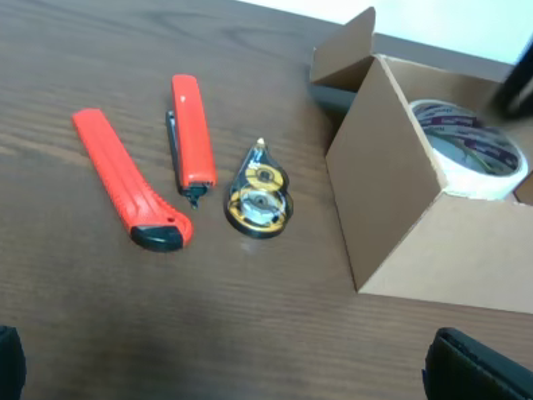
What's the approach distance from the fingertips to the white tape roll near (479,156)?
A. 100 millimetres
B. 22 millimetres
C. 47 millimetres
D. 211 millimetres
D
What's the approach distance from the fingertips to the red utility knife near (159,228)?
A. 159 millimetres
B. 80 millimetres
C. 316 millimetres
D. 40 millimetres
A
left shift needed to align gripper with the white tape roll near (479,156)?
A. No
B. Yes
A
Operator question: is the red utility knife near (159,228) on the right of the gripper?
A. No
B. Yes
A
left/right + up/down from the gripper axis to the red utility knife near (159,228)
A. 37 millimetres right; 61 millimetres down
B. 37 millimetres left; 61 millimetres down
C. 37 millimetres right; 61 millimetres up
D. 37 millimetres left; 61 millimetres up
B
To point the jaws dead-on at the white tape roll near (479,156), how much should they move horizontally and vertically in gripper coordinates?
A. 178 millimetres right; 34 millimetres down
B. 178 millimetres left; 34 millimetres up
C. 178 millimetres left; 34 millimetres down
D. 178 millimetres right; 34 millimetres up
A
